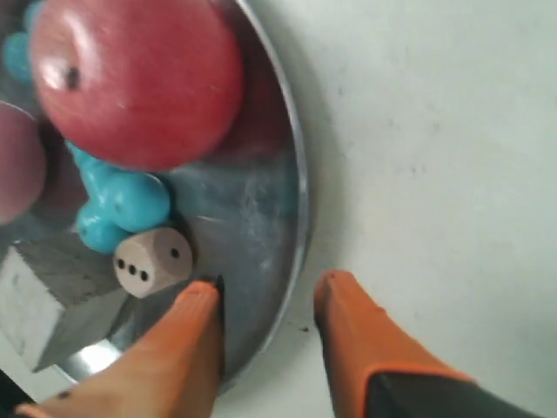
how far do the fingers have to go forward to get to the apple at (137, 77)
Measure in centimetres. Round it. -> 5 centimetres
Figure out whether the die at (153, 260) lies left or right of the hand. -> left
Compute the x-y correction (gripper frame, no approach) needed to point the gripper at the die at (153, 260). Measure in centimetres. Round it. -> left 6 centimetres / down 3 centimetres
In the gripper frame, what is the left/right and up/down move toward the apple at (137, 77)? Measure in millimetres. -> left 45 millimetres / up 57 millimetres
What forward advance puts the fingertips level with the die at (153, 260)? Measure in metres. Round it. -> 0.08 metres
